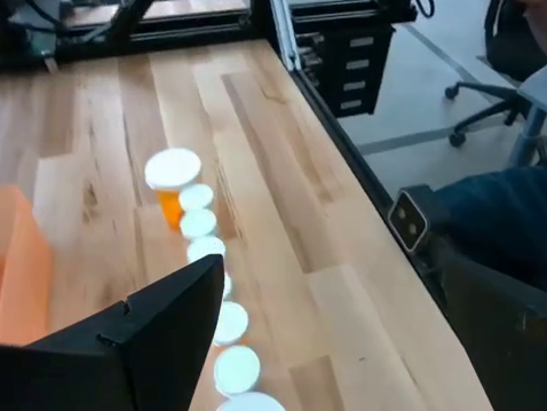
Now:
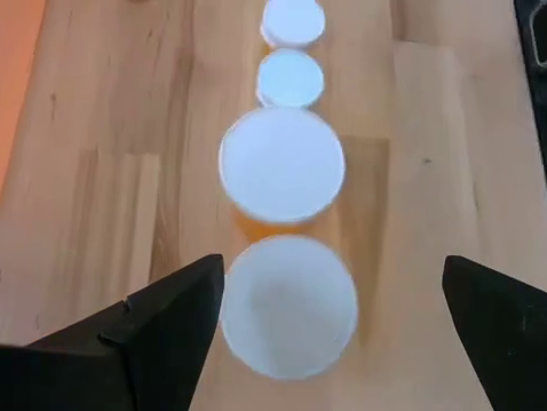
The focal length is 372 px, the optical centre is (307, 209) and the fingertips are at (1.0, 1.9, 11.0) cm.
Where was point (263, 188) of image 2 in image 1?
out of view
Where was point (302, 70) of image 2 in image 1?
[242, 357]
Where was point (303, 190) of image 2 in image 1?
out of view
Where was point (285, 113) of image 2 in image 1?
[240, 399]
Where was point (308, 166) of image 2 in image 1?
out of view
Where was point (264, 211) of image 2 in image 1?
out of view
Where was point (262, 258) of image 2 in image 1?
out of view
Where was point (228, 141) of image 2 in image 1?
out of view
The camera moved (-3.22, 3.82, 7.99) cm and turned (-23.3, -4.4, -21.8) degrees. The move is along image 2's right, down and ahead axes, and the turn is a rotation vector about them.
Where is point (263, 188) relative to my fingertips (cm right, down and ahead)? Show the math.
In image 1: out of view, so can't triangulate
Estimated depth ≈ 13.5 cm
Right of the camera = (x - centre x) * depth / focal length = (263 - 307) * 13.5 / 372 = -1.6 cm
Down from the camera = (y - centre y) * depth / focal length = (188 - 209) * 13.5 / 372 = -0.8 cm
Offset = (right, down, depth) - fingertips = (-1.6, -0.8, 13.5) - (1.0, 1.9, 11.0) = (-2.6, -2.7, 2.5) cm
Would the fingertips close on that exact spot? no
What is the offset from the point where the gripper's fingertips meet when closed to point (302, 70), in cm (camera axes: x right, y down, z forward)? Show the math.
In image 1: (242, 357)
Lens distortion: small
Without the rotation = (242, 357) rotated by (23.3, 4.4, 21.8) degrees = (255, 175)
Shift in y = 175 - 70 = 105 px
Pixels from centre = 175 - 209 = -34 px
Depth = (focal length * move down - pixels from centre * move ahead) / shift = (372 * 3.82 - (-34) * 7.99) / 105 = (1421.04 - (-271.66)) / 105 = 1692.7 / 105 = 16.1 cm
Right of the camera = (x - centre x) * depth / focal length = (302 - 307) * 16.1 / 372 = -0.2 cm
Down from the camera = (y - centre y) * depth / focal length = (70 - 209) * 16.1 / 372 = -6.0 cm
Offset = (right, down, depth) - fingertips = (-0.2, -6.0, 16.1) - (1.0, 1.9, 11.0) = (-1.2, -7.9, 5.1) cm
Would the fingertips close on that exact spot? no
